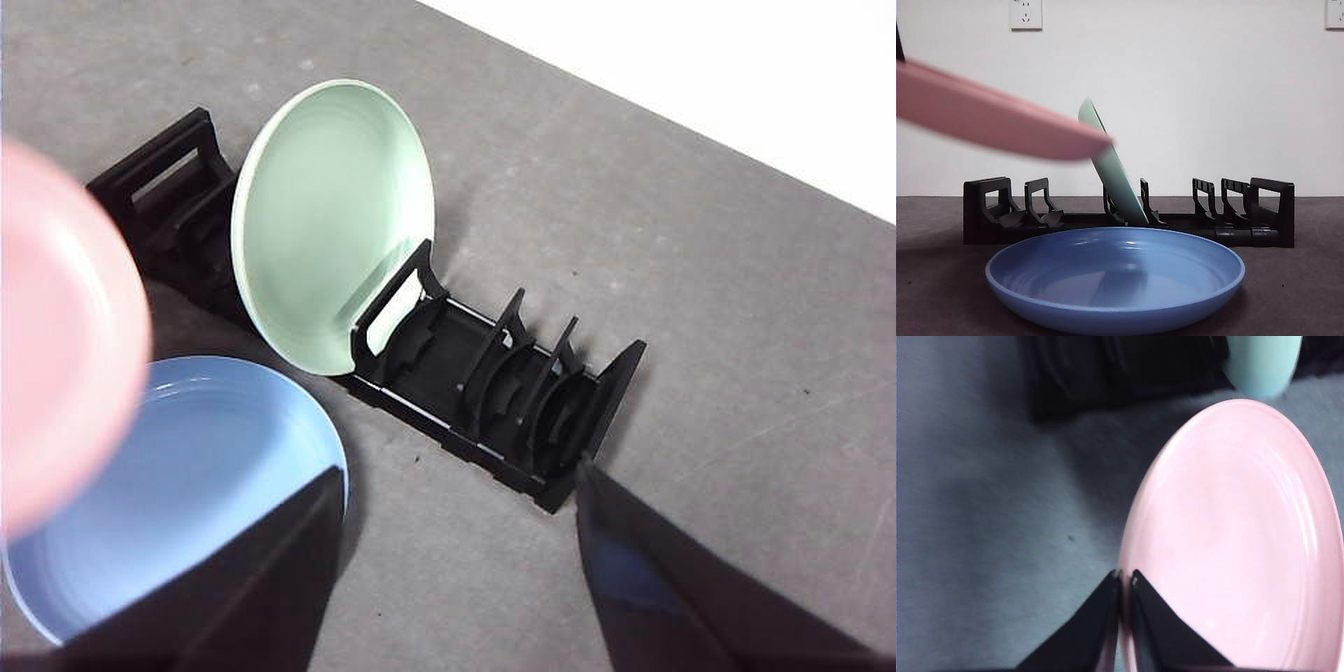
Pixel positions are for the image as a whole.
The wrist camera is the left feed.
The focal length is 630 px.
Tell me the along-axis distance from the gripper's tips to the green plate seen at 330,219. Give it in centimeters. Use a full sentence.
Along the tool axis, the green plate seen at 330,219 sits beyond the tool tip by 34.7 cm.
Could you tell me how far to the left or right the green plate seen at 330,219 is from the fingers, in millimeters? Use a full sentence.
Taken left-right from the claw, the green plate seen at 330,219 is located 92 mm to the left.
